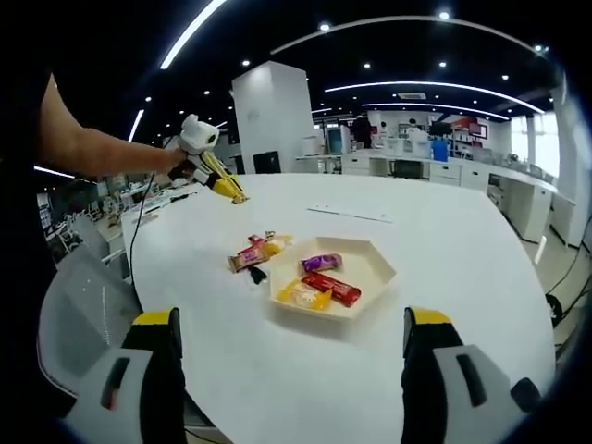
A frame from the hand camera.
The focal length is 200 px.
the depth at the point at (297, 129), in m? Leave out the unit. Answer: 3.12
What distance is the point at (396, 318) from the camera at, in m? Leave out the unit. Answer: 0.22
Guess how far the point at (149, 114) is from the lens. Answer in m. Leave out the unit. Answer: 3.37
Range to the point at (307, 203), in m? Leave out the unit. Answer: 0.74
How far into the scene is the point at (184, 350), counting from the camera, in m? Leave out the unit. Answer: 0.21
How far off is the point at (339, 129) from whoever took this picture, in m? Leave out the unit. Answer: 2.24
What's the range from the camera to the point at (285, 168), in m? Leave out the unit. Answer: 3.09
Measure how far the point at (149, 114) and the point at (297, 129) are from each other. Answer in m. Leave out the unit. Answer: 3.94
